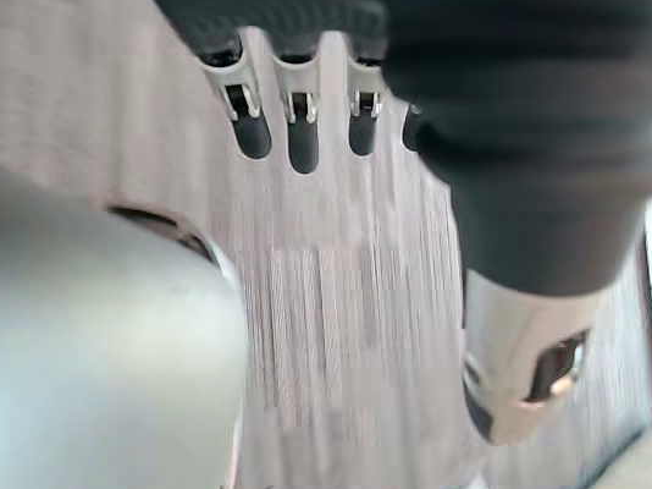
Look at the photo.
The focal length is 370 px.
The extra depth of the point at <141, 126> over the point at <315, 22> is 472 mm.
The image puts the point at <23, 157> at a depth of 474 mm.
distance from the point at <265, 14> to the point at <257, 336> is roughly 597 mm
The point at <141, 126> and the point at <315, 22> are 553 mm apart.
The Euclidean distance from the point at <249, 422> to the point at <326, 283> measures 270 mm.
